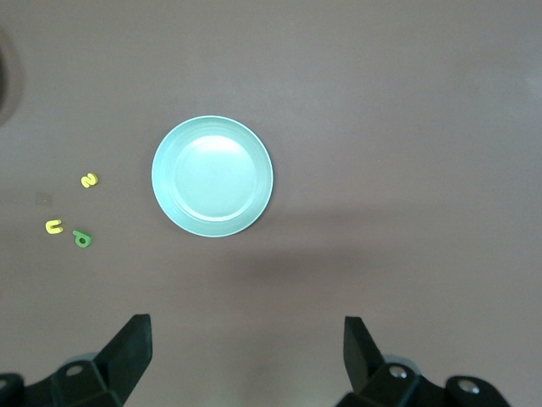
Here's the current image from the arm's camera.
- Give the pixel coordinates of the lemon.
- This photo doesn't show any lemon.
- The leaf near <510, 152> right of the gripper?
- I can't see the leaf here.
